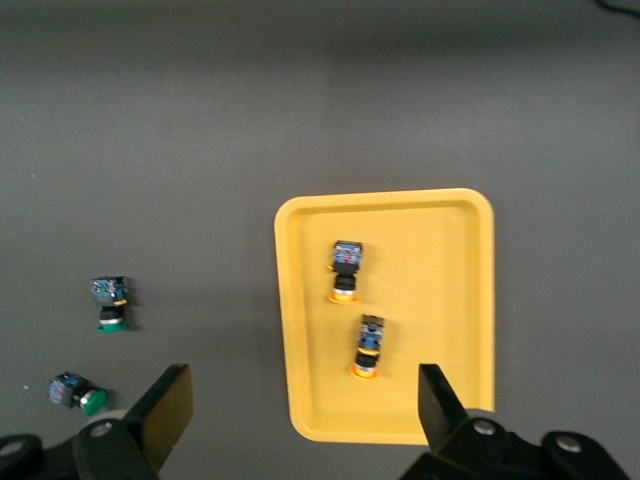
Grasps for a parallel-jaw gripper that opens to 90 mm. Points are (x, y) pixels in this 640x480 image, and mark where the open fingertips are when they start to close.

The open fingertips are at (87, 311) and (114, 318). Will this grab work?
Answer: No

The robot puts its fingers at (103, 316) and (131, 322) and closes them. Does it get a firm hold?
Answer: Yes

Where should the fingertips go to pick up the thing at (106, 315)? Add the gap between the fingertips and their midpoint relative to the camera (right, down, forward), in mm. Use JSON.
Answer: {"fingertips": [[110, 273], [122, 331]], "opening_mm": 90, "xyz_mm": [-307, 91, 573]}

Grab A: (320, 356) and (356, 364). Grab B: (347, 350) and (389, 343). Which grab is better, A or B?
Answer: B

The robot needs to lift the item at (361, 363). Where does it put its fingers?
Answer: [[349, 340], [387, 348]]

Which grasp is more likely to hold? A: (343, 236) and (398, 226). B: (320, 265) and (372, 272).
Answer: B

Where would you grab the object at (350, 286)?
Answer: [[326, 266], [366, 271]]

